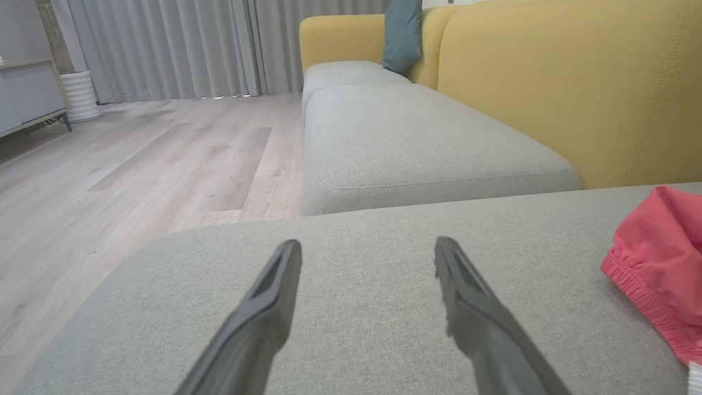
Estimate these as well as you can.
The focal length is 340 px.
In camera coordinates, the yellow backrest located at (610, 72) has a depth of 0.6 metres.
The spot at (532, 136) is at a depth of 0.9 metres.
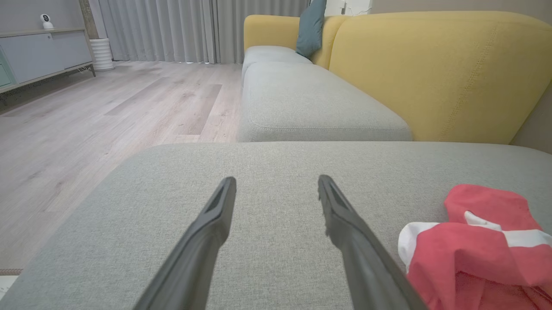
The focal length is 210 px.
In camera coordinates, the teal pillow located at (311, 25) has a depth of 1.7 metres.
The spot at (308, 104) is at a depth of 0.7 metres.
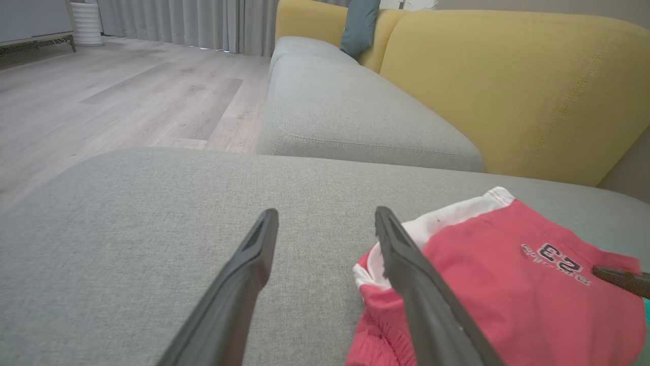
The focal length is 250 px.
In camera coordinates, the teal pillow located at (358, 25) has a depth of 1.6 metres.
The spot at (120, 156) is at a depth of 0.3 metres.
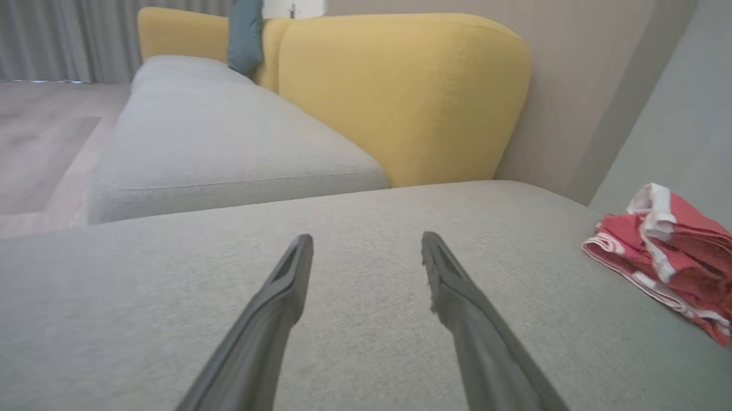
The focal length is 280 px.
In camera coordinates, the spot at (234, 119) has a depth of 0.7 metres.
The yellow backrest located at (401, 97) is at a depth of 0.7 metres.
